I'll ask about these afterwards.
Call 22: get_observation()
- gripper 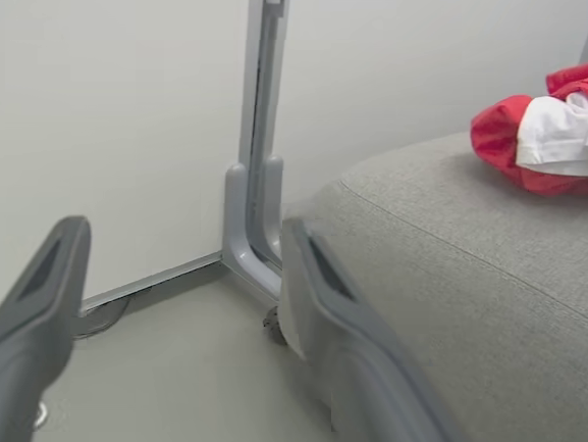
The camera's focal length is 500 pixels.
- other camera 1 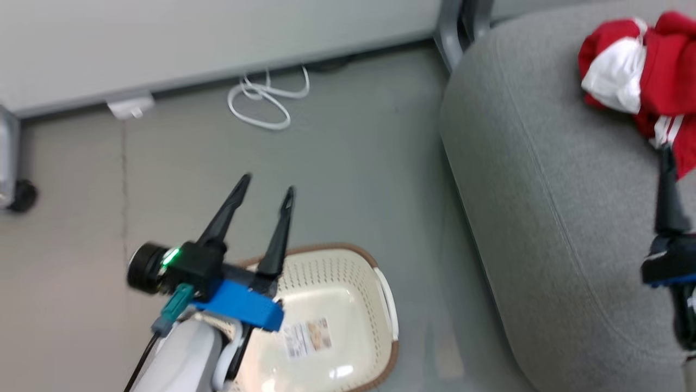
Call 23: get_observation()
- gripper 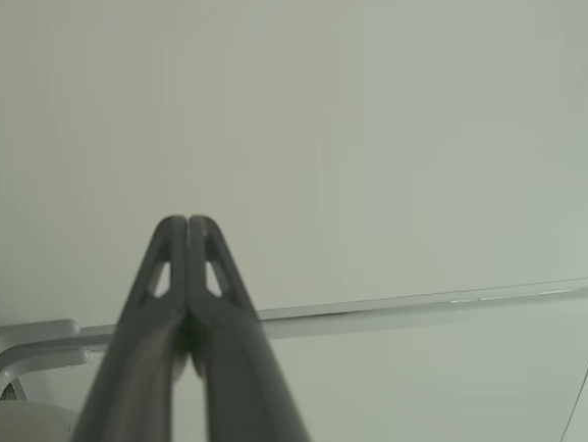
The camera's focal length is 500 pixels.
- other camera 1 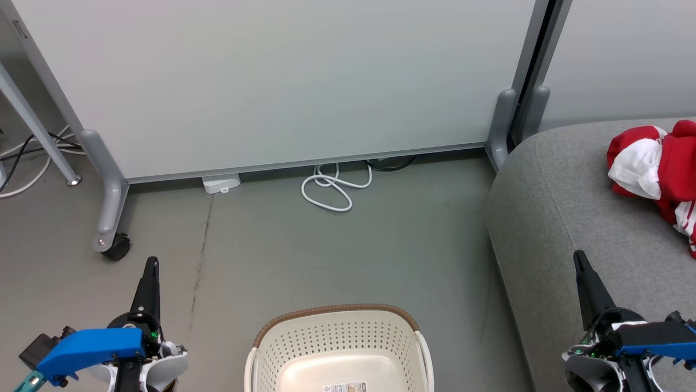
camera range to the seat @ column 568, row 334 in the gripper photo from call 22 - 41 centimeters.
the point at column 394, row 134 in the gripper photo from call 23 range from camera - 77 centimeters.
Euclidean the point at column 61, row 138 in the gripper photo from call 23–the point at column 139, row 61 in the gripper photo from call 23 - 17 centimeters.
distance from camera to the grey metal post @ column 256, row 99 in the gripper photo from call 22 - 80 centimeters.
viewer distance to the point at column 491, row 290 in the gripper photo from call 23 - 98 centimeters.
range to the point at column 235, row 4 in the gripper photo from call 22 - 69 centimeters.
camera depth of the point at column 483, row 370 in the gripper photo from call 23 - 111 centimeters.
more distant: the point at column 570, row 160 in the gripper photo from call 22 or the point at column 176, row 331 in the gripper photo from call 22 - The point at column 176, row 331 in the gripper photo from call 22.
